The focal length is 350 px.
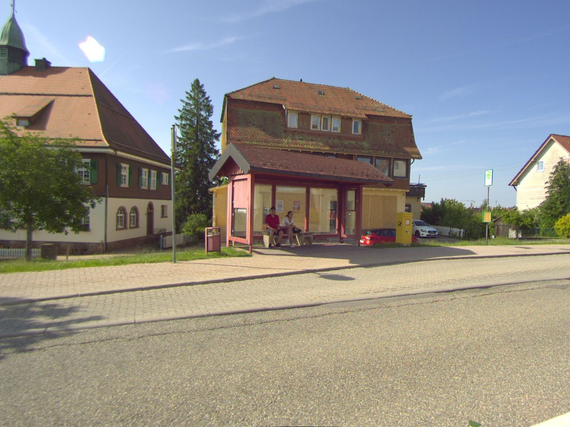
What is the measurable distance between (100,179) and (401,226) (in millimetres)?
24522

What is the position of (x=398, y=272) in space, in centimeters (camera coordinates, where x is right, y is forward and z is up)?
(282, 857, -141)

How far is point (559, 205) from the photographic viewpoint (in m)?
37.0

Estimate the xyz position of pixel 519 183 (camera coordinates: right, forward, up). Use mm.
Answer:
(30378, 43811, 3772)

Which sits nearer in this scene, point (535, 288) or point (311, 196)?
point (535, 288)

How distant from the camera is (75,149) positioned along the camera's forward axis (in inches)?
932

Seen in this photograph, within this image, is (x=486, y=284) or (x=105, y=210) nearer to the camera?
(x=486, y=284)

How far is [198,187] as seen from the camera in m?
54.1

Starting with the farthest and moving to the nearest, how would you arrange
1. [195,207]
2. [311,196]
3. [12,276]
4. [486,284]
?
[195,207]
[311,196]
[486,284]
[12,276]

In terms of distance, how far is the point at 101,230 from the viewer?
28773mm

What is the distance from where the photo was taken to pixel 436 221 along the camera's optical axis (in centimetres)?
3339

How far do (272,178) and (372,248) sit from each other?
426 centimetres

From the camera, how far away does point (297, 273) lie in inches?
322

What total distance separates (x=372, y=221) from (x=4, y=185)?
24.1 meters

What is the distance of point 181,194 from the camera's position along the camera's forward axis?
5726 centimetres

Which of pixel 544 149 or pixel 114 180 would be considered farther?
pixel 544 149

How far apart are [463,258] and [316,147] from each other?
55.3 feet

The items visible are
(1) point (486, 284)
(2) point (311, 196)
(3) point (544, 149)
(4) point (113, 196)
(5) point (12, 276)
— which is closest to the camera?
(5) point (12, 276)

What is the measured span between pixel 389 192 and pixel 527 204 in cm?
2586

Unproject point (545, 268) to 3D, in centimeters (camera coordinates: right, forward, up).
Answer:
(764, 985, -154)

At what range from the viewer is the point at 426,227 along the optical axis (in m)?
29.6

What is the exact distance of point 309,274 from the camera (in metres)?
8.11

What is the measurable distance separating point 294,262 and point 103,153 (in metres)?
25.0
